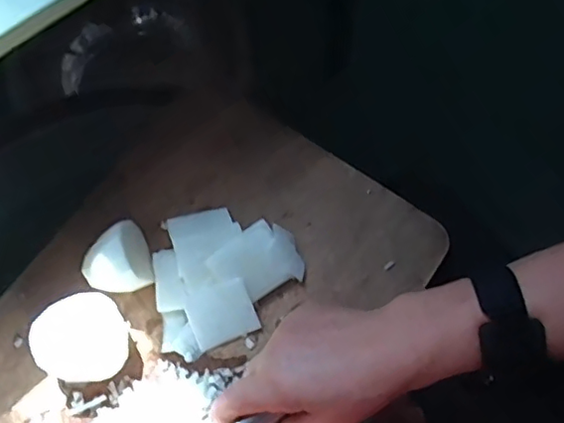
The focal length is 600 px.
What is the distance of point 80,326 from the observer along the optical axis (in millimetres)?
471

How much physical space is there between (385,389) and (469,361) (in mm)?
52

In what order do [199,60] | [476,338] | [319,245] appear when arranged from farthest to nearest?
1. [199,60]
2. [319,245]
3. [476,338]

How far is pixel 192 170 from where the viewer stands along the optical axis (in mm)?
549

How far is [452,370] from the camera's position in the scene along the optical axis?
34.8cm

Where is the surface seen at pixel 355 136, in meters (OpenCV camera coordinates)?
(0.163, -0.165, 1.311)

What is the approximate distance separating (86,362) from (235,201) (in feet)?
0.609

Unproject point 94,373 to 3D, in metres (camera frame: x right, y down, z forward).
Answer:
(-0.150, 0.130, 0.482)

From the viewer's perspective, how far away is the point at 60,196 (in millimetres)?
614

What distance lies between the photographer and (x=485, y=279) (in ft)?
3.698

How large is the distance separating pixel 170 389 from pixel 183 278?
8.9 centimetres

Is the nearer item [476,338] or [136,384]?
[476,338]

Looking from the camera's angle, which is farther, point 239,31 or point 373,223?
point 239,31

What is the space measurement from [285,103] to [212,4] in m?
0.269

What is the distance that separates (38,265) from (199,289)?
0.152 metres

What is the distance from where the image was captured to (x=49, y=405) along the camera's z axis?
0.479 m

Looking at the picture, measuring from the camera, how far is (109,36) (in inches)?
46.91

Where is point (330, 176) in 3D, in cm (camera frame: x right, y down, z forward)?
(4.4, -3.2, 54.7)

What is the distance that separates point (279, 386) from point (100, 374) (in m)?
0.191

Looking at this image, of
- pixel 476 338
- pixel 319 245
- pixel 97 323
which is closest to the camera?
pixel 476 338

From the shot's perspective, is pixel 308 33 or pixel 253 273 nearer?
pixel 253 273

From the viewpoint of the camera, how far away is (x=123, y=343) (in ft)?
1.612

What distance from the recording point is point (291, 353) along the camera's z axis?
0.366m
